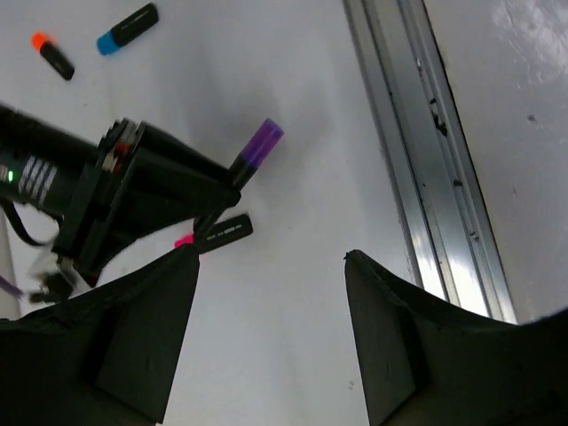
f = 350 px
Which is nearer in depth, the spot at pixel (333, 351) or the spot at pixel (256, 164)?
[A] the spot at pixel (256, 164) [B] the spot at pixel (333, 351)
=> A
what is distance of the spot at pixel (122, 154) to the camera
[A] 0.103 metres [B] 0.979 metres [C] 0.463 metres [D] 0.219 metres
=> D
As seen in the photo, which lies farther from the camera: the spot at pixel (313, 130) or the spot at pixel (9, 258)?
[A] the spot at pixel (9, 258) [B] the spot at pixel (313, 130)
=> A
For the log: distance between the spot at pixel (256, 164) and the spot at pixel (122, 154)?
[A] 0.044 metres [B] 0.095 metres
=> B
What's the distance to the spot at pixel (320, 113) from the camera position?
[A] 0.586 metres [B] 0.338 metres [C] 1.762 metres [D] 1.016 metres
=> B
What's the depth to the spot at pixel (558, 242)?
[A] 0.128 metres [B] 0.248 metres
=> B
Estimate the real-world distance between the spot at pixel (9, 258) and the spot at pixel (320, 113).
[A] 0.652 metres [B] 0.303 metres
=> A
